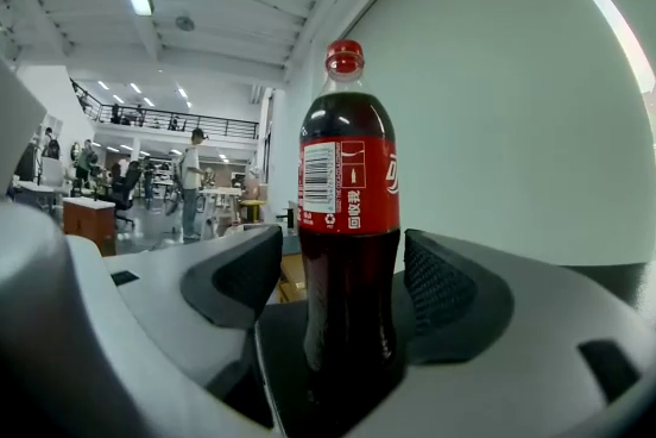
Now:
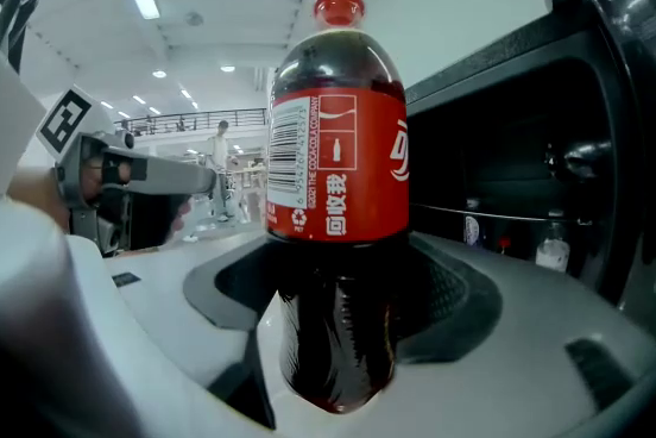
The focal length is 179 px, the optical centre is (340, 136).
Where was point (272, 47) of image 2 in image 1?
[270, 66]
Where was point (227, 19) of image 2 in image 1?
[226, 29]
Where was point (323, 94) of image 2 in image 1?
moved
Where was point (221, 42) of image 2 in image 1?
[218, 51]
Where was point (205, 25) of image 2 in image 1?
[199, 31]
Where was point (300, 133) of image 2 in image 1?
moved
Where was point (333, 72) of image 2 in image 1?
moved
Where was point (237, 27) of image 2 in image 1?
[235, 39]
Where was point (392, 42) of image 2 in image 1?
[395, 86]
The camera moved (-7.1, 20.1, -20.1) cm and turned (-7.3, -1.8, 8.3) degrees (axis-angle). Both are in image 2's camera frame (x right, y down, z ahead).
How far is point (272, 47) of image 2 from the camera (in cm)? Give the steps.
In image 1: (270, 66)
Lens distortion: too large to triangulate
Estimated depth ~ 273.5 cm
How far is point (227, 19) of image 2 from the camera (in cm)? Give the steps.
In image 1: (226, 29)
Lens distortion: too large to triangulate
Estimated depth ~ 192.5 cm
